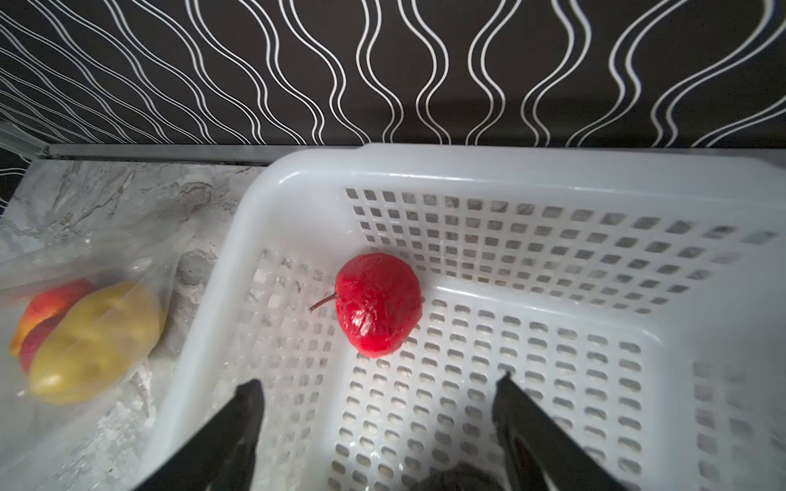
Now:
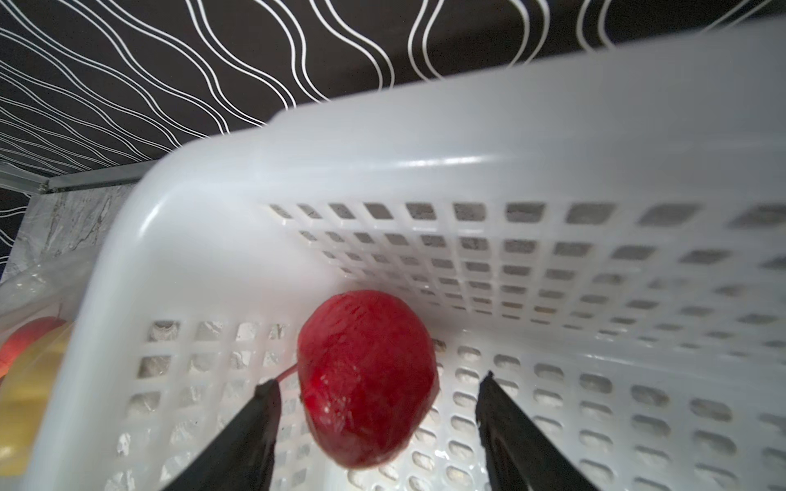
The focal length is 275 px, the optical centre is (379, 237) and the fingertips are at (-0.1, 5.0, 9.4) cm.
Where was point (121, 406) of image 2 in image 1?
[245, 293]
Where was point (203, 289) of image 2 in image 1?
[289, 235]
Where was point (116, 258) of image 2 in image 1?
[252, 206]
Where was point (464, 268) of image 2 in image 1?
[447, 238]
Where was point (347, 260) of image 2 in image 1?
[375, 230]
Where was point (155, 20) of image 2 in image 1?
[236, 48]
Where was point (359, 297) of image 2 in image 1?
[379, 254]
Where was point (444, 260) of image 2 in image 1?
[437, 231]
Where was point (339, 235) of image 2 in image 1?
[380, 211]
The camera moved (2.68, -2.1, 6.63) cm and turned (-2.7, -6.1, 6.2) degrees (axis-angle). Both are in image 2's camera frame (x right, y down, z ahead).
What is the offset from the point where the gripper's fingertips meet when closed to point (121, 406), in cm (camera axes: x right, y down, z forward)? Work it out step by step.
Match in image 1: (245, 293)
Lens distortion: small
With the camera's turn undone = (245, 293) rotated by (2.7, 6.1, -6.2) degrees = (286, 289)
Disparity in x = 286 - 121 = 165 px
Pixels from centre = 286 - 379 = -93 px
Depth = (focal length * move right - pixels from centre * move ahead) / disparity = (275 * 2.68 - (-93) * 6.63) / 165 = (737 - (-616.59)) / 165 = 1353.59 / 165 = 8.2 cm
Right of the camera: about -7.7 cm
Down from the camera: about 4.7 cm
Offset = (right, down, depth) - fingertips = (-7.7, 4.7, 8.2) - (-0.1, 5.0, 9.4) = (-7.6, -0.3, -1.2) cm
Would closing now pinch that exact spot? no
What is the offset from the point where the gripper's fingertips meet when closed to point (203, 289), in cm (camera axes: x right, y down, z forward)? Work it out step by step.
Match in image 1: (289, 235)
Lens distortion: small
With the camera's turn undone = (289, 235) rotated by (2.7, 6.1, -6.2) degrees = (320, 230)
Disparity in x = 320 - 203 = 117 px
Pixels from centre = 320 - 379 = -59 px
Depth = (focal length * move right - pixels from centre * move ahead) / disparity = (275 * 2.68 - (-59) * 6.63) / 117 = (737 - (-391.17)) / 117 = 1128.17 / 117 = 9.6 cm
Right of the camera = (x - centre x) * depth / focal length = (203 - 379) * 9.6 / 275 = -6.1 cm
Down from the camera = (y - centre y) * depth / focal length = (289 - 237) * 9.6 / 275 = 1.8 cm
Offset = (right, down, depth) - fingertips = (-6.1, 1.8, 9.6) - (-0.1, 5.0, 9.4) = (-6.0, -3.2, 0.2) cm
Would closing now pinch that exact spot? no
